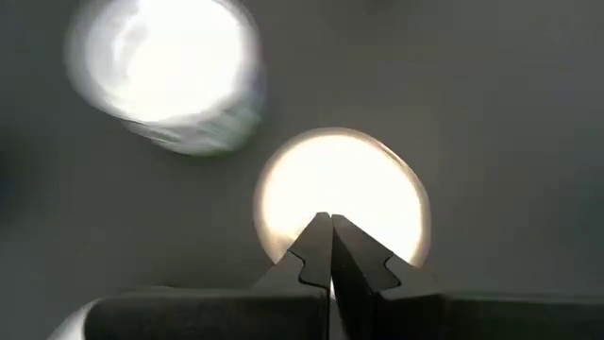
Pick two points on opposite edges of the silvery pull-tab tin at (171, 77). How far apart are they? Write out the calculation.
Physical size ~ 14.1 cm
Opposite edges: (70, 77), (263, 77)
Size in pixels = 263 - 70 = 193 px
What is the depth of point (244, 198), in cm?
20.7
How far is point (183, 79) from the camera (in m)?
0.154
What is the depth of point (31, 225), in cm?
19.8
